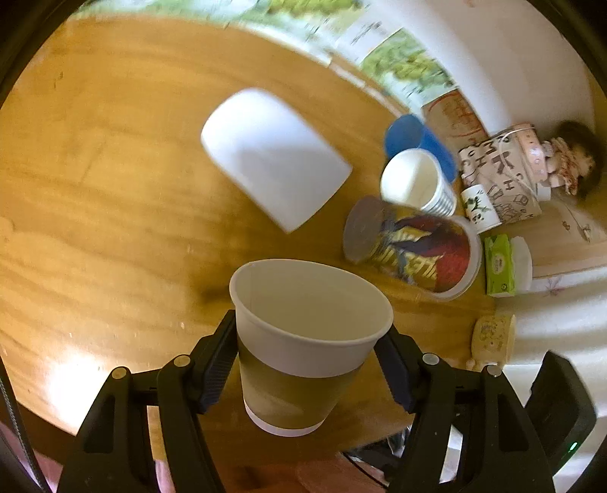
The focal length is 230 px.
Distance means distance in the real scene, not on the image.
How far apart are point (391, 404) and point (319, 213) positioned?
0.221 metres

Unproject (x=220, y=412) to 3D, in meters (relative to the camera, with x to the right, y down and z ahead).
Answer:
(-0.059, 0.112, 0.129)

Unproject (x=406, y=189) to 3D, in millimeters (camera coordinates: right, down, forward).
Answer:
(109, -68, 227)

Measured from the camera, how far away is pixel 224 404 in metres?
0.132

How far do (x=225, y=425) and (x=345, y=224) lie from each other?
19.2cm

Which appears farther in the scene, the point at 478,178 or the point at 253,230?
the point at 478,178

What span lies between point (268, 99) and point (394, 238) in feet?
0.415

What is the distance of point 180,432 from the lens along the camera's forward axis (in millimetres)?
41

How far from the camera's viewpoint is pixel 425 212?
0.580 feet

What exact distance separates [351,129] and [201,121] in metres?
0.164

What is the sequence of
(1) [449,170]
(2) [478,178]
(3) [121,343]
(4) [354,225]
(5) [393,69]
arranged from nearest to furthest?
(3) [121,343]
(4) [354,225]
(1) [449,170]
(5) [393,69]
(2) [478,178]

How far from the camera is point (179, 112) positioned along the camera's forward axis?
0.144 m

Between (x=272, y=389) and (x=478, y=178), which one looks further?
(x=478, y=178)

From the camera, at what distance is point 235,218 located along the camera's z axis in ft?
0.520

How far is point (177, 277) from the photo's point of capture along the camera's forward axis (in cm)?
13.3

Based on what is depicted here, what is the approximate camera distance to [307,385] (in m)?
0.078

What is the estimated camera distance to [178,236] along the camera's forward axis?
137mm
